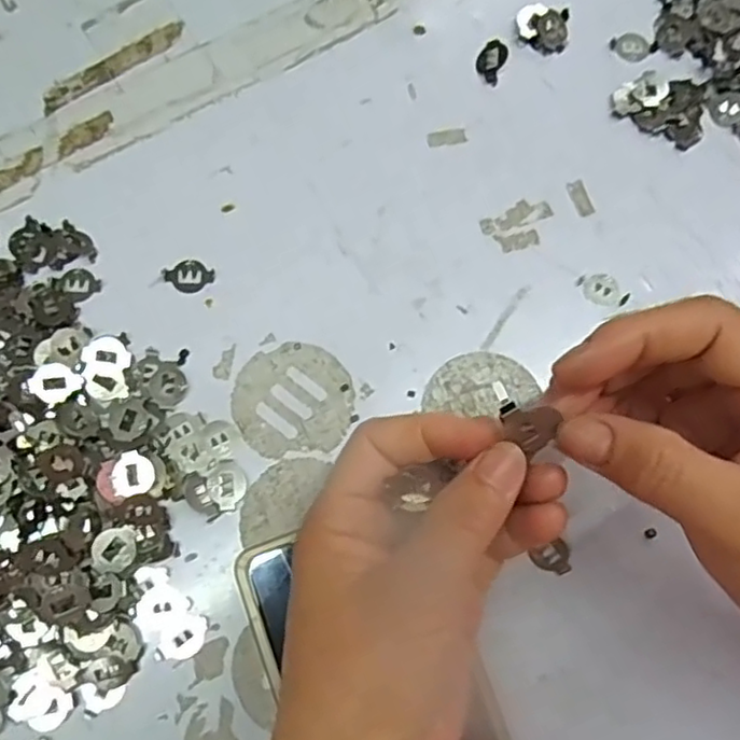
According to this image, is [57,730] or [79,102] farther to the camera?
[79,102]

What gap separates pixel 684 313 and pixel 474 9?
9.20 inches

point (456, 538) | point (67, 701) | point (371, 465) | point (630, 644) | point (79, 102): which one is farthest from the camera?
point (79, 102)

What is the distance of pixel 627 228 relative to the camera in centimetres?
34.9

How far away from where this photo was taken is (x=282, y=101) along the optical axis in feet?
1.16

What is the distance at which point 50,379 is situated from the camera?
298 millimetres

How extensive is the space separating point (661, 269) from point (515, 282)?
2.76 inches

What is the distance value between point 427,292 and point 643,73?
0.16 metres

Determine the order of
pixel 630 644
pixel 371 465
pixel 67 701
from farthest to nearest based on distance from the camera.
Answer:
1. pixel 630 644
2. pixel 67 701
3. pixel 371 465

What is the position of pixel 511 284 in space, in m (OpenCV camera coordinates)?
(0.065, -0.039, 0.337)

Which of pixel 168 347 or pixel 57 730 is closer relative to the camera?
pixel 57 730

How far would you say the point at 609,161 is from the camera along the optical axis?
35.6 centimetres

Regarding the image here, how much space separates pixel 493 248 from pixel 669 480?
0.523 feet

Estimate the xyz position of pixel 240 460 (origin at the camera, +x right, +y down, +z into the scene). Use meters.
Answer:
(-0.057, 0.040, 0.302)

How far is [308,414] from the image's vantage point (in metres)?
0.31

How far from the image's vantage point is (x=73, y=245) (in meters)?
0.32

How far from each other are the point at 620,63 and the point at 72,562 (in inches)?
13.82

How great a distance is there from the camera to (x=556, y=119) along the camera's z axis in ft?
1.19

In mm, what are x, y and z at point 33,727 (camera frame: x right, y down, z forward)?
(-134, 143, 264)

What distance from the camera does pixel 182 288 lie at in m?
0.32

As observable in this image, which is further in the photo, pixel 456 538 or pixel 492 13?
pixel 492 13

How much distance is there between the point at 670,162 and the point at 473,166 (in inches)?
3.80

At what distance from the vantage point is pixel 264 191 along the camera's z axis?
34.0 cm
